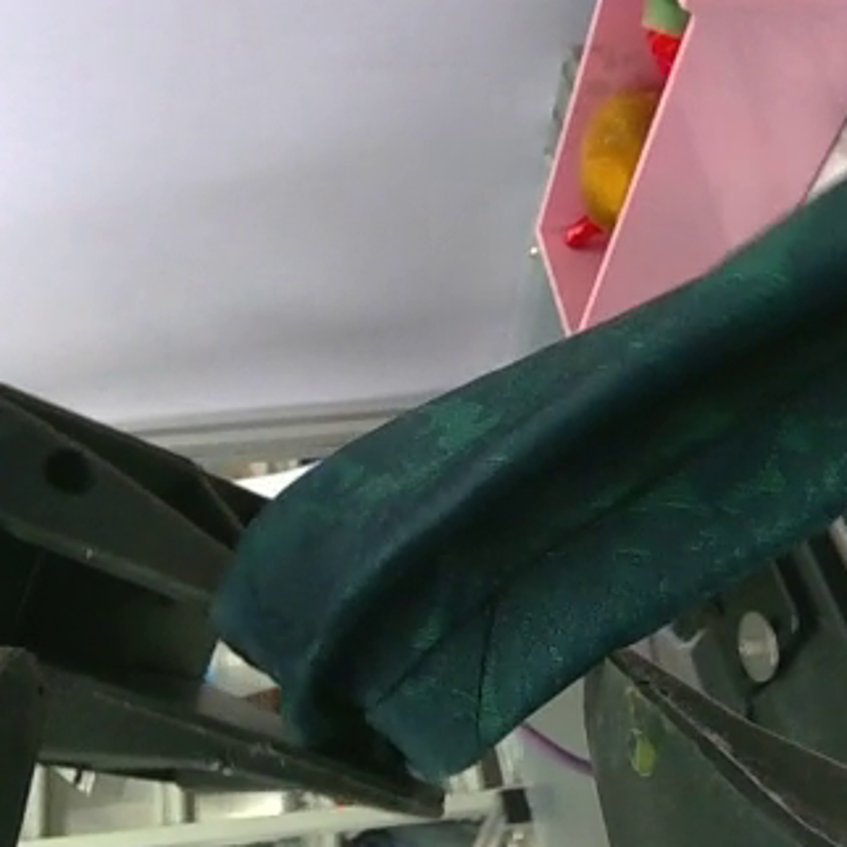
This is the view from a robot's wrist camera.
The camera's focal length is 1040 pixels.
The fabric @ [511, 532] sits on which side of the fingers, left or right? It's right for the fabric @ [511, 532].
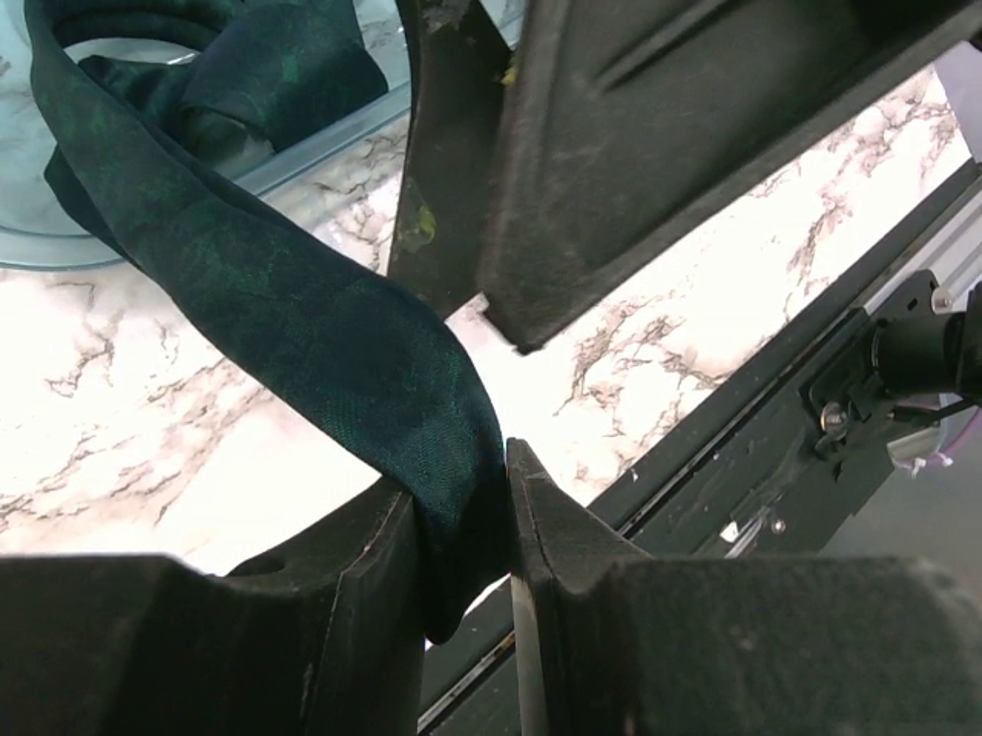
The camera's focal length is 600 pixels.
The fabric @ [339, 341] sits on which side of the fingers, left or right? It's left for the fabric @ [339, 341].
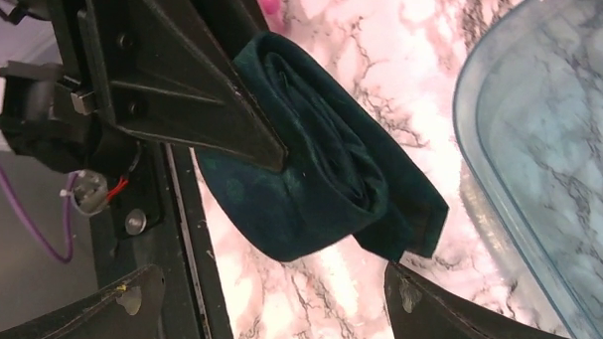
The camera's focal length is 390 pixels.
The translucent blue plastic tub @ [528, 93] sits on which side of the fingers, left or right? It's right for the translucent blue plastic tub @ [528, 93].
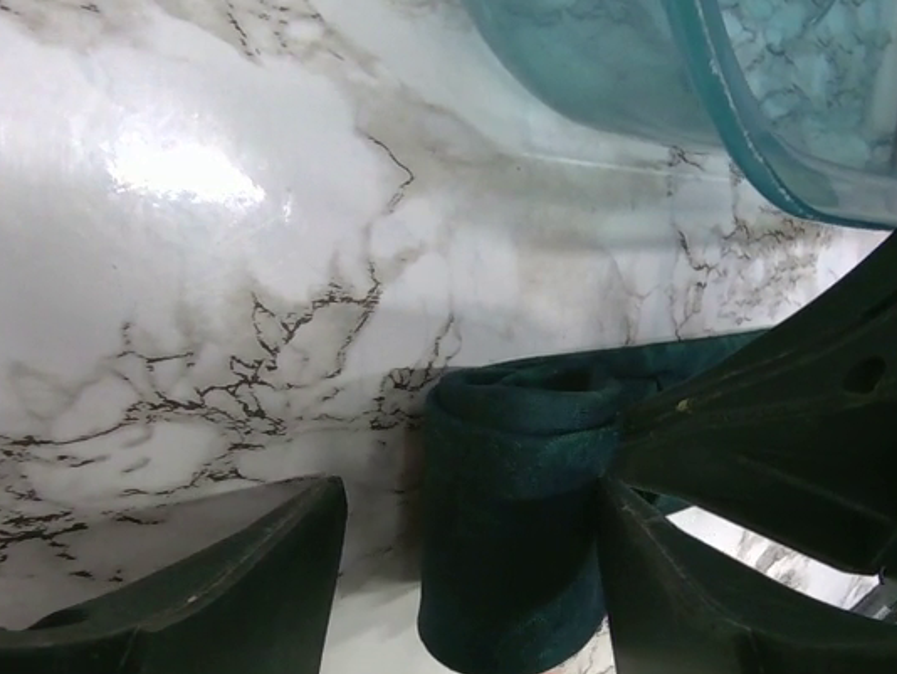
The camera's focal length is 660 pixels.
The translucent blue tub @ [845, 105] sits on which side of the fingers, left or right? It's right for the translucent blue tub @ [845, 105].
